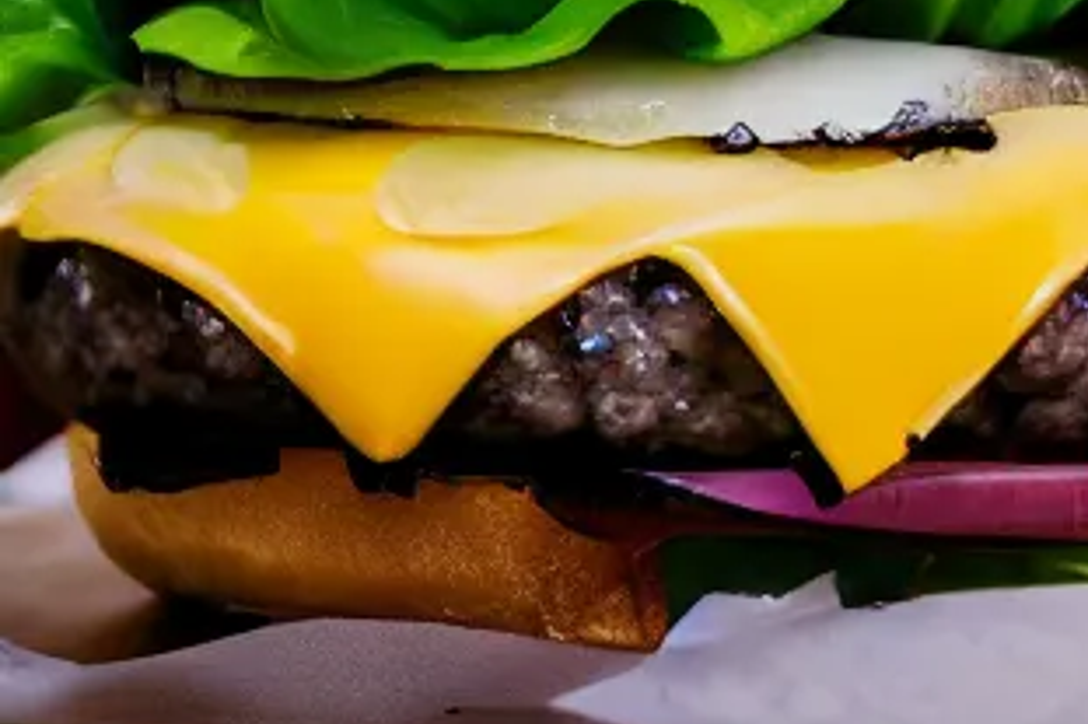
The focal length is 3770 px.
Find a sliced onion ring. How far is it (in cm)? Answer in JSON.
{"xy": [729, 89], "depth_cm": 30.9}
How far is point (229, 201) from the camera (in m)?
0.31
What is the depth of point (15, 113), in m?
0.34
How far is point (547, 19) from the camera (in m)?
0.30
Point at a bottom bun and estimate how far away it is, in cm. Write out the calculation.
Position in the image: (372, 554)
Edges: (78, 505), (659, 603)
Apparent size = √((659 − 78)² + (603 − 505)²) = 589 px
True size ≈ 5.0 cm
Distance from the camera = focal length × true size / apparent size = 3770 × 5.0 / 589 = 32.0 cm
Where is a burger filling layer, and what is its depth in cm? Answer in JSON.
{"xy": [701, 389], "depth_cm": 30.5}
